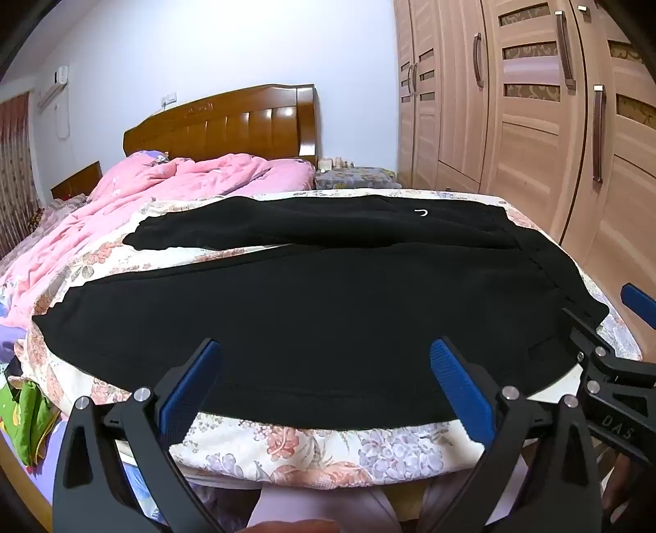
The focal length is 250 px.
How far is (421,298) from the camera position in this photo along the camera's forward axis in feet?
0.883

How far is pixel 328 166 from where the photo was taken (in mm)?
1750

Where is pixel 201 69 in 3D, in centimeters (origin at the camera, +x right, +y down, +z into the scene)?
(-101.1, -161.8, 136.2)

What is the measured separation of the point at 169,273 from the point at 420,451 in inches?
15.52

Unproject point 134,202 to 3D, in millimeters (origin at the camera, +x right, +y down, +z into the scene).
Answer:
(-856, -298, 852)

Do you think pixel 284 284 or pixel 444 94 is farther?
pixel 444 94

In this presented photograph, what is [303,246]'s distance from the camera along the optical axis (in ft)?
1.198

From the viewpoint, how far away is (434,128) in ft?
3.287

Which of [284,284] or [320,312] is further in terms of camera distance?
[284,284]

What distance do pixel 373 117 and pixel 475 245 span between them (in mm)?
1689

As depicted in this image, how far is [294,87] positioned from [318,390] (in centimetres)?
190.1

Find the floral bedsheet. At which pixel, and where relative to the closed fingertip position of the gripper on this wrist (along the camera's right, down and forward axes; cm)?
(312, 451), offset (-1.1, 10.1, 2.4)

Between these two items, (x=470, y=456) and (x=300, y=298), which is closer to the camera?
(x=470, y=456)

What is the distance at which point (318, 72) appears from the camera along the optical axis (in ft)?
4.680

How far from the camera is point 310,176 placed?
4.727 ft

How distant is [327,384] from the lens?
0.197 meters

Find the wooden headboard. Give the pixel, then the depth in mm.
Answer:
(230, 123), 1538 mm

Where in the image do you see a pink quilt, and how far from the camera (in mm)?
(172,181), 1115 mm

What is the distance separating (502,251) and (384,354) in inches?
10.20

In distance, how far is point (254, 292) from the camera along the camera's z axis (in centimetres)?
29.5
